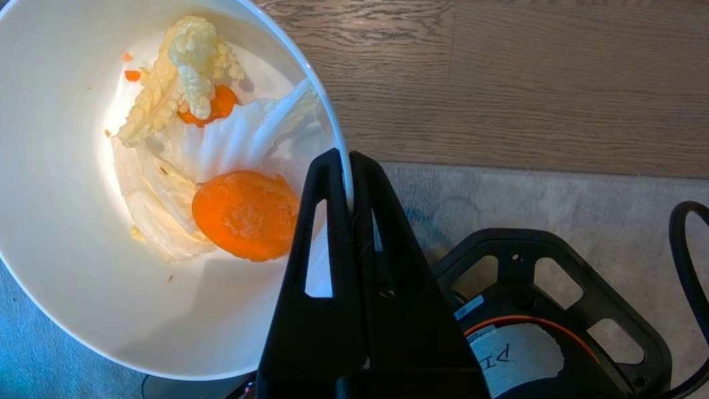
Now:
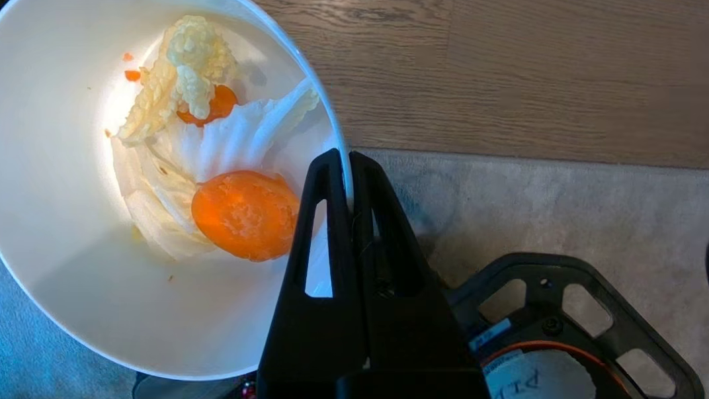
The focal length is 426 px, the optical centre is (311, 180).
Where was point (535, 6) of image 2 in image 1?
[535, 21]
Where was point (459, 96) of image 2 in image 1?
[464, 109]
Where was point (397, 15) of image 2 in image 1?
[400, 34]
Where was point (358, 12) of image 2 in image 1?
[363, 33]
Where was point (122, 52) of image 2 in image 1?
moved
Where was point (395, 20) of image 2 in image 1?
[398, 38]
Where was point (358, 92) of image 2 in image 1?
[365, 107]
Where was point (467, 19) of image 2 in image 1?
[468, 35]
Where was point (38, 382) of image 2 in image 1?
[65, 390]
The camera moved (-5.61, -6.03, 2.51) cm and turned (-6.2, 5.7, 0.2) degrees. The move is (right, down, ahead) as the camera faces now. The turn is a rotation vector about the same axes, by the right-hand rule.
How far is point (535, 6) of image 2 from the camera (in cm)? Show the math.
In image 1: (535, 21)
Lens distortion: small
With the camera's turn undone = (535, 21) rotated by (6.2, -5.7, -0.2) degrees = (492, -26)
Disparity in x = 492 - 535 = -43 px
Pixels from centre = 492 - 311 = 181 px
Depth = (focal length · move right - pixels from centre · move ahead) / disparity = (426 · (-5.61) - 181 · 2.51) / (-43) = (-2389.86 - 454.31) / (-43) = -2844.17 / (-43) = 66.1 cm
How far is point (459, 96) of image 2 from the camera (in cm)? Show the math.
In image 1: (464, 109)
Lens distortion: small
With the camera's turn undone = (464, 109) rotated by (6.2, -5.7, -0.2) degrees = (420, 63)
Disparity in x = 420 - 459 = -39 px
Pixels from centre = 420 - 311 = 109 px
Depth = (focal length · move right - pixels from centre · move ahead) / disparity = (426 · (-5.61) - 109 · 2.51) / (-39) = (-2389.86 - 273.59) / (-39) = -2663.45 / (-39) = 68.3 cm
